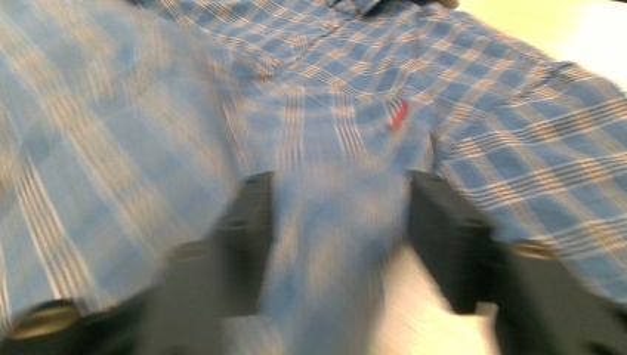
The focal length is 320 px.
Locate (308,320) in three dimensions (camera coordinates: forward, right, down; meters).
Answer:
(0.177, -0.003, 0.079)

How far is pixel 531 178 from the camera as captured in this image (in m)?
0.229

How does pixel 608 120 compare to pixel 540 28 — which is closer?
pixel 608 120

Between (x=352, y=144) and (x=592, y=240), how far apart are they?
0.170 m

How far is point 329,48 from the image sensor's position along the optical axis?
35.8 centimetres

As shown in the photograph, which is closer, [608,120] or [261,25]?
[608,120]

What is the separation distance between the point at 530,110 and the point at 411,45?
0.133 meters

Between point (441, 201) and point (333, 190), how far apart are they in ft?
0.509

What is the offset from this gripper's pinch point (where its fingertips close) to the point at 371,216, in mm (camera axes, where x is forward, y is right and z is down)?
(108, 32, 21)

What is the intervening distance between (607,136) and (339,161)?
0.678ft

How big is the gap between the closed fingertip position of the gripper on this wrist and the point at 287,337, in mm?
102

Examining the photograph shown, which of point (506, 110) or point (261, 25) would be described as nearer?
point (506, 110)

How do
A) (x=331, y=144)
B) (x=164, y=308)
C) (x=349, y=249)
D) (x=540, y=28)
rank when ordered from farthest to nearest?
(x=540, y=28) → (x=331, y=144) → (x=349, y=249) → (x=164, y=308)

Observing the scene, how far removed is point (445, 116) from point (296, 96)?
0.454 ft

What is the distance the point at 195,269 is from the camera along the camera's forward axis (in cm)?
6.0

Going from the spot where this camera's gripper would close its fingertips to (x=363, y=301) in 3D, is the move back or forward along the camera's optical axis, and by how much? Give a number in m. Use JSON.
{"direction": "forward", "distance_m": 0.077}

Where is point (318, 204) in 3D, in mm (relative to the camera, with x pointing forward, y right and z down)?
(224, 4, 19)

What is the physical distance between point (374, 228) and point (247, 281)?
151 mm

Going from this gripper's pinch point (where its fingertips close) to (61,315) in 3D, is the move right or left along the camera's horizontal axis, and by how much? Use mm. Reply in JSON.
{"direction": "left", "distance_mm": 52}

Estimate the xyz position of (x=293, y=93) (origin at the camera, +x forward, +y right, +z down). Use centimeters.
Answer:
(31.5, -1.9, -8.2)

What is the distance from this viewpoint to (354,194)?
23.3 centimetres

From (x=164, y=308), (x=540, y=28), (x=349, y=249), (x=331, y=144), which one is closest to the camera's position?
(x=164, y=308)

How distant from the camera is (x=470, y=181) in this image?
9.31 inches

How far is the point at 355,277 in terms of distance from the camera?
0.195 meters

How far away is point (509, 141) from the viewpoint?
253mm

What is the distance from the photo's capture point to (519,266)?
0.060 metres

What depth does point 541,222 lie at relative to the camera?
208 mm
